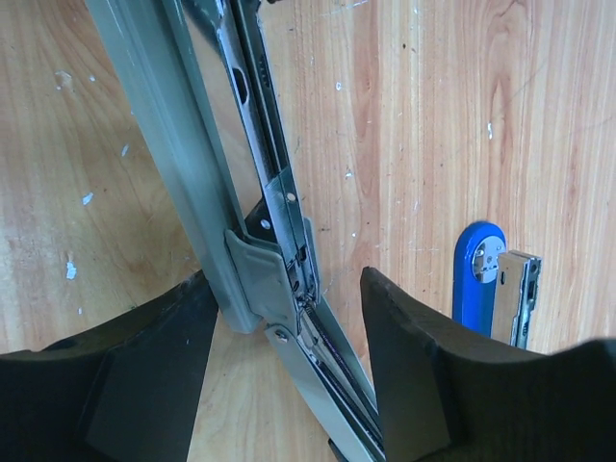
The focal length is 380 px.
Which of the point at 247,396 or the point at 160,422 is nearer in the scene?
the point at 160,422

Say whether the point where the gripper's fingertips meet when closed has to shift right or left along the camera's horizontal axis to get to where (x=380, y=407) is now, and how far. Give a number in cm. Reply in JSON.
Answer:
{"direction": "right", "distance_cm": 2.9}

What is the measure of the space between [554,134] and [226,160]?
235 millimetres

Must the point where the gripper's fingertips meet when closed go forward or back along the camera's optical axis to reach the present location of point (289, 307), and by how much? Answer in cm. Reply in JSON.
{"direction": "back", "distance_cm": 2.2}

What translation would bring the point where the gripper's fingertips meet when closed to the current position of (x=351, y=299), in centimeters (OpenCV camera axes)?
(3.0, 1.7, 4.2)

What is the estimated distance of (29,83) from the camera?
11.8 cm

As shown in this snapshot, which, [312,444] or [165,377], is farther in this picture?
[312,444]

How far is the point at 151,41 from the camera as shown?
0.279ft

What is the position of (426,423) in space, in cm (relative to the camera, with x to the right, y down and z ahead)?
(2.3, 3.7, 7.1)

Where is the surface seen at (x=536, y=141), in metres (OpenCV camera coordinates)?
(0.146, -0.055, 0.235)

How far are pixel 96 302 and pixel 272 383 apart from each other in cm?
8.7

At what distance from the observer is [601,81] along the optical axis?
254 mm

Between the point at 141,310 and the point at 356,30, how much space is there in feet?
0.475

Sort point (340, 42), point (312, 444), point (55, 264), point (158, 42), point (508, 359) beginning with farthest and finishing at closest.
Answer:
point (312, 444) > point (340, 42) > point (55, 264) > point (158, 42) > point (508, 359)

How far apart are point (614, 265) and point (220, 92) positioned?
356mm

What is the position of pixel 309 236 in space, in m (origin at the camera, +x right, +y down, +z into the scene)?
(0.001, 0.003, 0.125)

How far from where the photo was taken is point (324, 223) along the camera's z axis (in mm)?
176

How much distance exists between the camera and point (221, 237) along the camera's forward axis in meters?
0.116

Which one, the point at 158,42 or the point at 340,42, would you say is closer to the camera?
the point at 158,42

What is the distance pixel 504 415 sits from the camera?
50 millimetres

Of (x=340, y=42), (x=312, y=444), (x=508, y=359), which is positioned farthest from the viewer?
(x=312, y=444)

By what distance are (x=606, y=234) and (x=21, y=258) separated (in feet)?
1.230

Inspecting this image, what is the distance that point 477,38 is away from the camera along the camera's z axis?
0.650 ft

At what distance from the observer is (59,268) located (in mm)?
130

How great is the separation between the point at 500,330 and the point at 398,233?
8.5cm

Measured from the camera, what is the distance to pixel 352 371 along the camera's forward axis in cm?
15.1

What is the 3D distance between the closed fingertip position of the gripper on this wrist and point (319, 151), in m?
0.059
